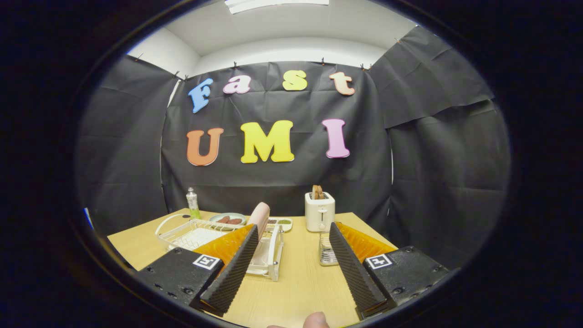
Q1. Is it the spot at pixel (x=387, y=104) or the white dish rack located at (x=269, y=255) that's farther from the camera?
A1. the spot at pixel (x=387, y=104)

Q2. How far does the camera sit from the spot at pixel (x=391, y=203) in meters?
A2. 0.883 m

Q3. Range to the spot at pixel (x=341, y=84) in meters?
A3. 0.898 m

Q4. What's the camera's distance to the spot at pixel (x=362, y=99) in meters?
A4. 0.894 m

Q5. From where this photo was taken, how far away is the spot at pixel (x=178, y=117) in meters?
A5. 0.839 m

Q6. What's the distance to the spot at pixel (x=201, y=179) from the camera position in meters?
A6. 0.859 m

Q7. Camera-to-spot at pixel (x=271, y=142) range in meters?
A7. 0.898 m

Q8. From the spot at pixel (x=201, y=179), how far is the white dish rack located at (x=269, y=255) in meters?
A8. 0.857 m

